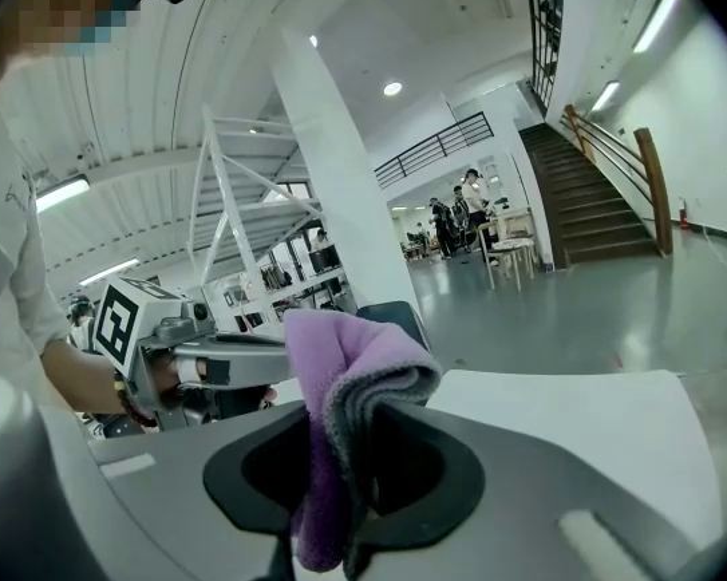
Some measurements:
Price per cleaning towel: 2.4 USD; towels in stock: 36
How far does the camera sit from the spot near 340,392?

Around 8.6 centimetres.

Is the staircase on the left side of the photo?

No, it's on the right.

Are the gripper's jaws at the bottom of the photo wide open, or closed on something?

The jaws are closed on something.

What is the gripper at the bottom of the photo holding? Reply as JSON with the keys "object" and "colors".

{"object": "folded cloth", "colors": ["purple", "gray"]}

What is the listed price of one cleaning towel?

One cleaning towel is listed at 2.4 USD.

